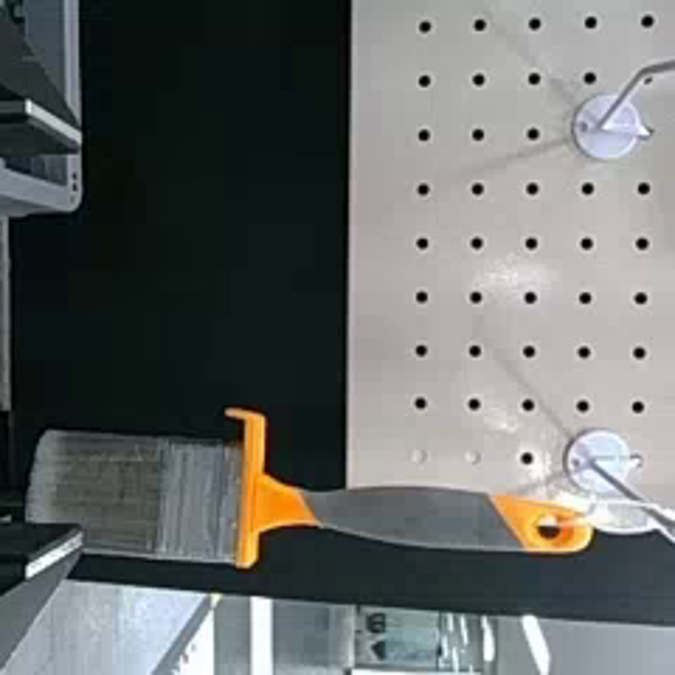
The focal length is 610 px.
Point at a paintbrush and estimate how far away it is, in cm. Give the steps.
Location: (167, 499)
Edges: (35, 469), (584, 521)
Span in the image = √((584 − 35)² + (521 − 469)²) = 551 px
True span ≈ 23.1 cm
Distance = focal length × true span ÷ span in the image = 610 × 23.1 ÷ 551 = 25.6 cm
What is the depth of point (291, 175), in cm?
40.0
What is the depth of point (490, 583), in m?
0.397
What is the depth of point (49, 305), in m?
0.431
